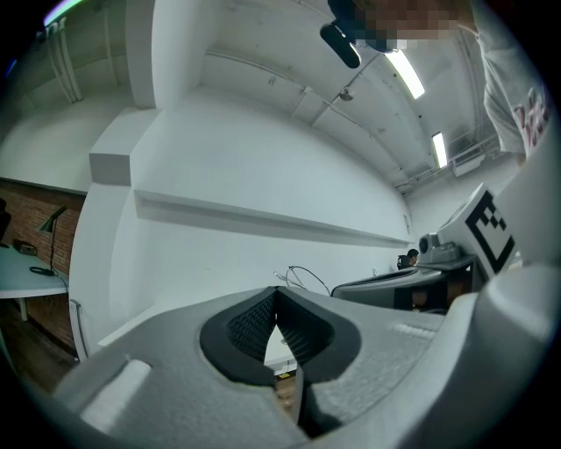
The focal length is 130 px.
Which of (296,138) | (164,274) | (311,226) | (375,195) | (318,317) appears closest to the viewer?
(318,317)

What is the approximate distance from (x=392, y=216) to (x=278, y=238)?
104.70 inches

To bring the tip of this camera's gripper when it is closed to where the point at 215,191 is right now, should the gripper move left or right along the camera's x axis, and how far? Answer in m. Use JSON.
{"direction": "left", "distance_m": 0.446}

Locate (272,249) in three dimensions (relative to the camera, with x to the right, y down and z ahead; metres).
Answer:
(-0.066, 0.219, 1.065)

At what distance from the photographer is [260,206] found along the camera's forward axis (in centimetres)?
95.0

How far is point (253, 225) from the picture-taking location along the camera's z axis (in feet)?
3.45

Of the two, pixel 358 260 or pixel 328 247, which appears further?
pixel 358 260

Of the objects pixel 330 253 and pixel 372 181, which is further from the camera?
pixel 372 181

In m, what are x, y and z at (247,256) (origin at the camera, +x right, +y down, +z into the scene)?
(-0.245, 0.253, 0.958)

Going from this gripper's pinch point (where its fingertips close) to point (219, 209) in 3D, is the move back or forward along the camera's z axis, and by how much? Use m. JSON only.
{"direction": "forward", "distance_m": 0.804}

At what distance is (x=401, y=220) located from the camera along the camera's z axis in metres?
2.58

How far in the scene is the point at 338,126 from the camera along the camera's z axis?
1810 millimetres

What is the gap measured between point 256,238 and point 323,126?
2101 millimetres

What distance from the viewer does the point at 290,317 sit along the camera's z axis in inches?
3.25

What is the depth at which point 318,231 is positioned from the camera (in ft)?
4.44

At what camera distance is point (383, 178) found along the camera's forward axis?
2783mm

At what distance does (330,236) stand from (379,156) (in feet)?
8.00

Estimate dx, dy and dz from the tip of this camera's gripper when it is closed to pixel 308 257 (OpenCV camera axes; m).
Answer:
(0.253, 0.272, 1.094)

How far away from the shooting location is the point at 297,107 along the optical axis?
56.23 inches

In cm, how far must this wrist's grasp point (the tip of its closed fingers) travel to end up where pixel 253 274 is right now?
91.8

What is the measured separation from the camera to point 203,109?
0.97 meters

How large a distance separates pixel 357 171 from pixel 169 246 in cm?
264.3

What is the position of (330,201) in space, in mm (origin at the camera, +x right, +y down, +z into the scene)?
(545, -232, 1360)

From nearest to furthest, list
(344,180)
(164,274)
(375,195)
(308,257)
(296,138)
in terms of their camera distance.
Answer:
(164,274) → (308,257) → (296,138) → (344,180) → (375,195)

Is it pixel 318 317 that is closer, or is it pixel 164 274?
pixel 318 317

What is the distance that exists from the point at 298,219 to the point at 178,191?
92.4cm

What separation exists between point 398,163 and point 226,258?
165.41 inches
